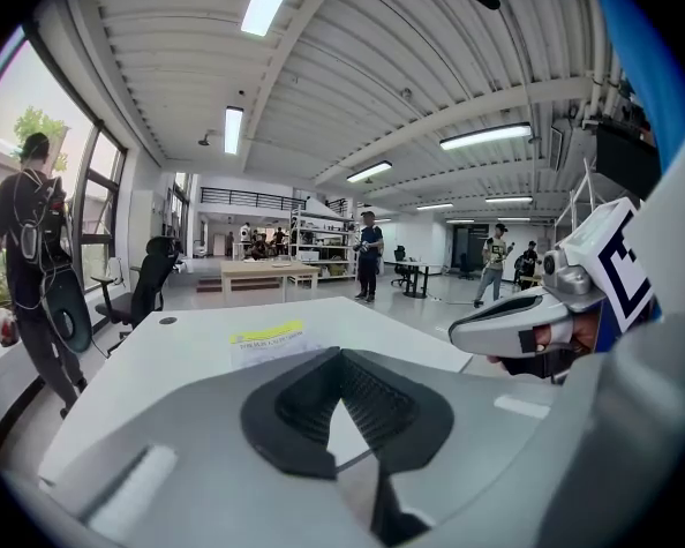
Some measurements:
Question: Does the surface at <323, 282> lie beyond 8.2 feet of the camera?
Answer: yes

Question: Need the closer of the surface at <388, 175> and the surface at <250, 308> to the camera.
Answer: the surface at <250, 308>

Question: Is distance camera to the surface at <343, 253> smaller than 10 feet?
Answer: no

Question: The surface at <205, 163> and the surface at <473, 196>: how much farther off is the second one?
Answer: approx. 5.0 feet

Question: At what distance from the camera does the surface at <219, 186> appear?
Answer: approx. 14.1 feet

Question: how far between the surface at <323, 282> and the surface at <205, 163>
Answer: approx. 13.7 feet

